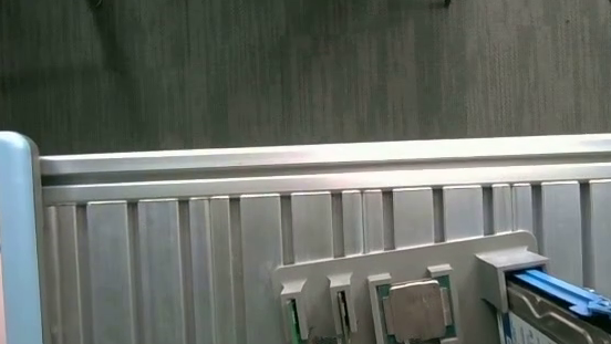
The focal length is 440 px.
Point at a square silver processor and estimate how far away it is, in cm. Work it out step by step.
Position in the image: (416, 311)
Opposite edges: (385, 315), (447, 306)
Apparent size = √((447 − 385)² + (315 − 306)²) = 63 px
Real size ≈ 4.6 cm
Distance = focal length × real size ÷ apparent size = 440 × 4.6 ÷ 63 = 32.1 cm
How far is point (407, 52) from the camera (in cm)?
119.1
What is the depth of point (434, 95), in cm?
119.1
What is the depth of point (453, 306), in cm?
32.7
